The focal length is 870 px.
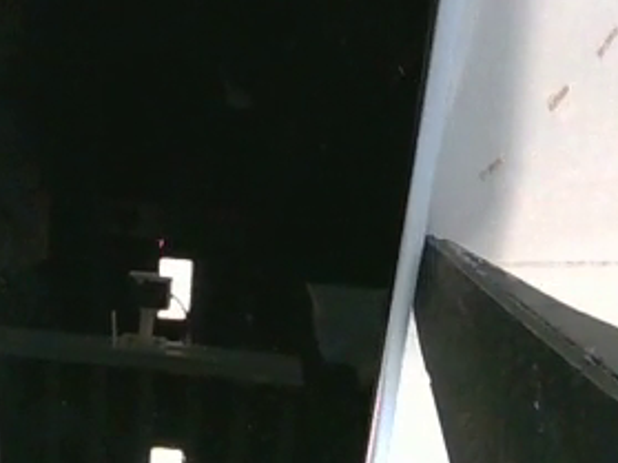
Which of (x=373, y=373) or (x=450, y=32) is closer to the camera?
(x=450, y=32)

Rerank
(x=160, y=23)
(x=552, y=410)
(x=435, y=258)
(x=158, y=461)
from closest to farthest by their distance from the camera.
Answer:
1. (x=552, y=410)
2. (x=160, y=23)
3. (x=435, y=258)
4. (x=158, y=461)

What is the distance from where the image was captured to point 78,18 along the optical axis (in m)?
0.12

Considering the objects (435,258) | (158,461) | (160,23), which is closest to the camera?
(160,23)

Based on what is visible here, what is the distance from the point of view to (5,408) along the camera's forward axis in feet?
0.51

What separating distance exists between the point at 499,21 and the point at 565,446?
0.07 m

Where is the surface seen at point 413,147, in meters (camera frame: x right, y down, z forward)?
(0.016, -0.013, 0.136)

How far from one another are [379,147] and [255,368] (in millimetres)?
46

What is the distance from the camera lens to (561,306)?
116 mm

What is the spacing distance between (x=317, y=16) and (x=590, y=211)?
0.06 meters

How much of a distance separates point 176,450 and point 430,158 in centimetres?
7.2

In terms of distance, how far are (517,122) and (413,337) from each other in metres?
0.04

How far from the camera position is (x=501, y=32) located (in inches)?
5.39

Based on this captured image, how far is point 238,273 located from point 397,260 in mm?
26

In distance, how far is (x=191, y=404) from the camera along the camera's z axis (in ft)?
0.52

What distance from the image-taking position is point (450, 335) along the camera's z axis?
0.445 ft

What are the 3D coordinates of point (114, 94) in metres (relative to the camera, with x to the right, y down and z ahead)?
(-0.029, -0.021, 0.128)

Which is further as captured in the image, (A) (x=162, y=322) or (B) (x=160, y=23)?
(A) (x=162, y=322)

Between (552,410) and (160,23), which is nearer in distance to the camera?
(552,410)

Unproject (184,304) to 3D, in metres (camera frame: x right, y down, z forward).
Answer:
(-0.021, 0.012, 0.148)

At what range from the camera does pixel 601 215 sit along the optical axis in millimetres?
155

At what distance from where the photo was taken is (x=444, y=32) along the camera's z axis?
130 millimetres

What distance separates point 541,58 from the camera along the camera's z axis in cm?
14.0
